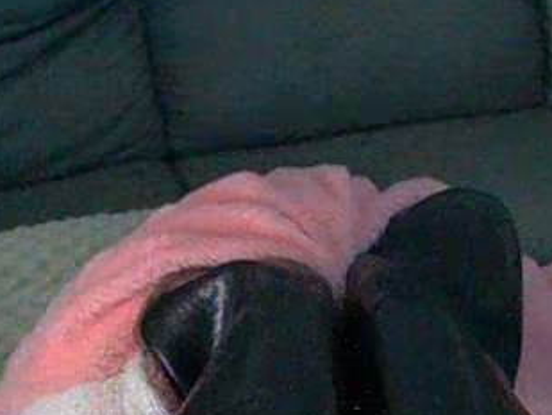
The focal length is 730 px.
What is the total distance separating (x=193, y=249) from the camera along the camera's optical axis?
112 mm

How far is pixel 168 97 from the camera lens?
0.86m

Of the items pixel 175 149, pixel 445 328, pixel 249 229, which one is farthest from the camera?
pixel 175 149

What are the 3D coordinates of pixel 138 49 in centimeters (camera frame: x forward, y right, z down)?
(84.5, -15.8, -18.1)

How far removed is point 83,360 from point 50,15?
72.0cm

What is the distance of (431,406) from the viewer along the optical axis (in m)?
0.06

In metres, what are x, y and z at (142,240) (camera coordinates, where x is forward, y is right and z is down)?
(0.120, -0.022, 0.006)

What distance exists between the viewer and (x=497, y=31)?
0.94 metres

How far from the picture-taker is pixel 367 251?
0.369 feet

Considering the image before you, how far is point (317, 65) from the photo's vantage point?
34.82 inches

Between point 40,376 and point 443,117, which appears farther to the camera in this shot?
point 443,117

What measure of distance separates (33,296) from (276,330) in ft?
1.59

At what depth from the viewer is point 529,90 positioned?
3.183 ft

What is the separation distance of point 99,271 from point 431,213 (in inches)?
2.20

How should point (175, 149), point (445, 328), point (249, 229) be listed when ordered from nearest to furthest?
point (445, 328)
point (249, 229)
point (175, 149)

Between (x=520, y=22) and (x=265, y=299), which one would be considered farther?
(x=520, y=22)

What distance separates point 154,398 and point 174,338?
11 millimetres

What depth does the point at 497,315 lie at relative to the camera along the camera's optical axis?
0.317 ft

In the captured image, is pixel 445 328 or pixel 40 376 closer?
pixel 445 328

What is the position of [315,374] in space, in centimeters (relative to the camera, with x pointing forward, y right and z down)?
(6.6, 0.4, 1.5)

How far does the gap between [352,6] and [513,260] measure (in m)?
0.82

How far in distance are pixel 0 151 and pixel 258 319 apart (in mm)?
751

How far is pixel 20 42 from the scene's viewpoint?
2.495 feet
